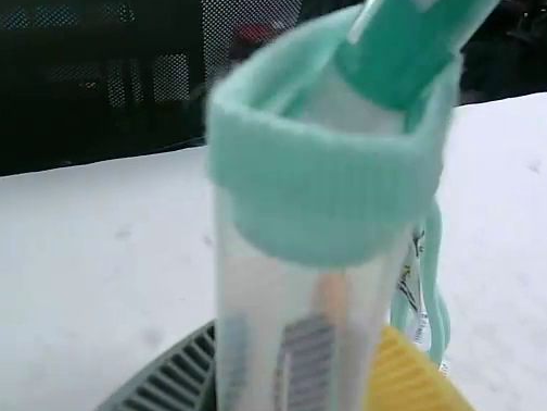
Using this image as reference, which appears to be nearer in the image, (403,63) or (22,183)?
(403,63)

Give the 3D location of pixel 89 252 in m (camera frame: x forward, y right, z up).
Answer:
(0.365, -0.137, -0.035)

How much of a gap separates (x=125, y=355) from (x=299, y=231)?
0.244 meters

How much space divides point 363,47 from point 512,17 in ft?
6.203

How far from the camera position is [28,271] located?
0.345 meters

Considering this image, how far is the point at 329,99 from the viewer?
91 millimetres

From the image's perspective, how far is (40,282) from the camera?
337 mm

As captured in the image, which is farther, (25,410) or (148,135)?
(148,135)

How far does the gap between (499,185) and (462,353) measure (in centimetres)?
23.5

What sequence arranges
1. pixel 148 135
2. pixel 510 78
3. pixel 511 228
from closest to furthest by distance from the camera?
pixel 511 228 → pixel 148 135 → pixel 510 78

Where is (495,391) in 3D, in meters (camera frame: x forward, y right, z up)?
(0.281, 0.129, -0.108)

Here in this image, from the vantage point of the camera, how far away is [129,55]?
55.0cm

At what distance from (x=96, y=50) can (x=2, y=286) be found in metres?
0.298

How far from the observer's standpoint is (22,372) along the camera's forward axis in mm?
276

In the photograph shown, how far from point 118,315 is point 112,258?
0.059 meters

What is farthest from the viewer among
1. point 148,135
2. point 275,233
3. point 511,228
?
point 148,135

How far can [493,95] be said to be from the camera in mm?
1678

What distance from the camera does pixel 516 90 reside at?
158.9 centimetres

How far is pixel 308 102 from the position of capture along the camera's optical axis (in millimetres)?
92

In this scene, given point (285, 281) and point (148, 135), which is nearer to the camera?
point (285, 281)

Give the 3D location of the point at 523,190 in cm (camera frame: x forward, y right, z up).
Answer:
(47.4, 24.2, 1.4)

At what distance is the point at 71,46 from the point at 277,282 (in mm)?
515

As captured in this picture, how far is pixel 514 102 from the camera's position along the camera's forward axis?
26.29 inches
